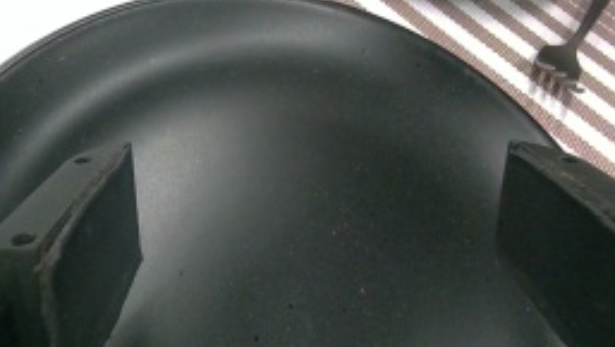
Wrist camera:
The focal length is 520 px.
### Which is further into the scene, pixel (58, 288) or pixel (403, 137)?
pixel (403, 137)

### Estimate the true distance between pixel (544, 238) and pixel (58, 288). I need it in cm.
7.5

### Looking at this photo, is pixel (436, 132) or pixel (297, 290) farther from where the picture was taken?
pixel (436, 132)

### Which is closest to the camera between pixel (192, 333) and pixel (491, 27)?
pixel (192, 333)

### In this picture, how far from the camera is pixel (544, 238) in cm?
9.0

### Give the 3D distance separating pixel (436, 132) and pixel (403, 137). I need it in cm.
1.2

